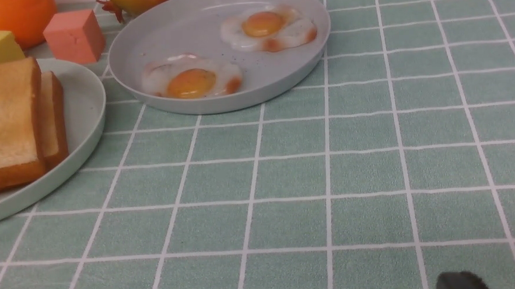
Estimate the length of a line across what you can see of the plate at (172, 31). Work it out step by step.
Real span ≈ 18.4 cm
Edge pixels: (110, 66), (329, 33)
Apparent span = √((329 − 110)² + (66 − 33)²) = 221 px
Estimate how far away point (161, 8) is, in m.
0.500
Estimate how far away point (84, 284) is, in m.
0.299
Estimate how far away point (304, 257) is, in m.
0.292
